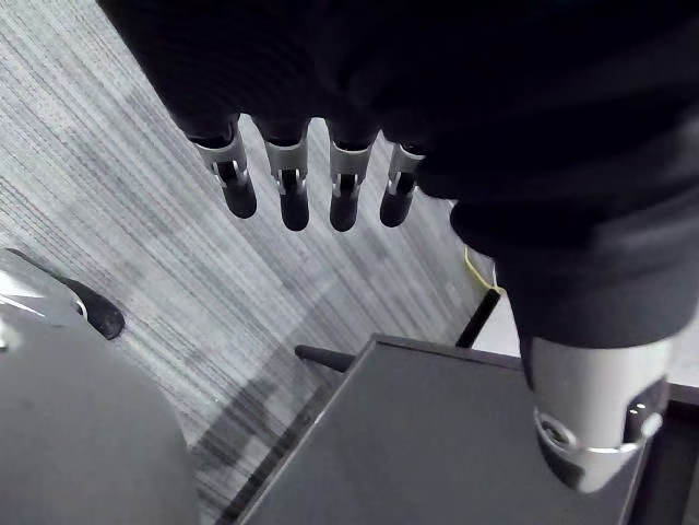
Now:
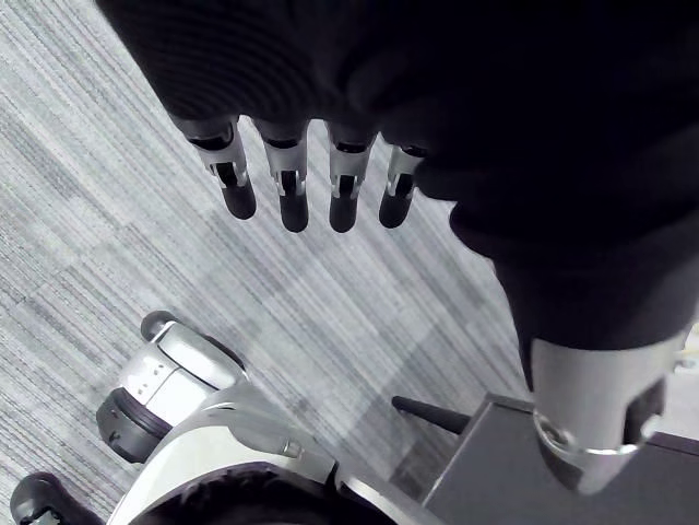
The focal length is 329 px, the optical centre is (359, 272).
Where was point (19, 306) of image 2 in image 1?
out of view
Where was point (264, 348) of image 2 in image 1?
[148, 295]
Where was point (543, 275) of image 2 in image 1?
on the gripper
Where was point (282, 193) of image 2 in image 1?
on the gripper
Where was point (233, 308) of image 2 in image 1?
[104, 249]
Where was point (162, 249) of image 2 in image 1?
[5, 173]
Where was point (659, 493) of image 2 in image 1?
[494, 406]
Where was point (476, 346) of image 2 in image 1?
[381, 298]
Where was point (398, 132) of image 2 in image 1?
on the gripper
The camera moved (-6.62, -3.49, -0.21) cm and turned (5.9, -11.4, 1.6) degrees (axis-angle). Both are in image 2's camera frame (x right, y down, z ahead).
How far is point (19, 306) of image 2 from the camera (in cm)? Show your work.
Same point in image 1: out of view, so can't triangulate
Estimated depth ≈ 47.7 cm
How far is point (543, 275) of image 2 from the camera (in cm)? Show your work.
Same point in image 1: it moves with the camera, so can't triangulate
Estimated depth ≈ 6.1 cm
